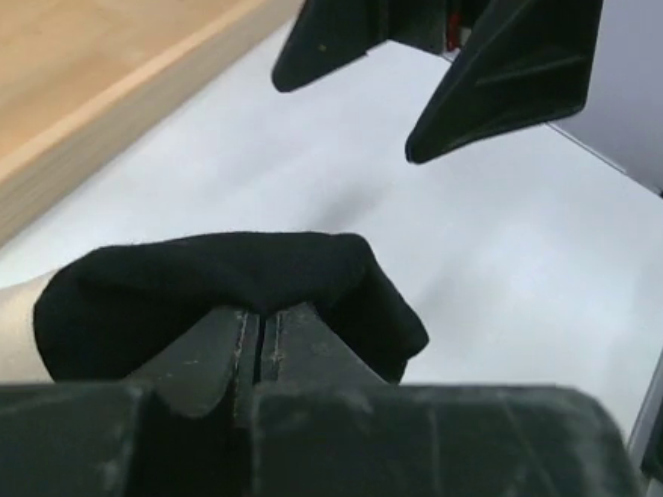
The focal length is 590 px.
the black cloth at (230, 290) depth from viewpoint	0.114 m.
straight-line distance the black cloth at (230, 290) to point (121, 150)	0.357 m.
range to point (612, 124)	0.694 m.
spatial distance point (352, 189) to point (271, 55)	0.192 m.
distance between point (612, 124) and point (487, 287)	0.354 m.
point (121, 150) camera distance	0.433 m.
point (352, 189) camera distance	0.492 m.
estimated depth of point (18, 64)	0.456 m.
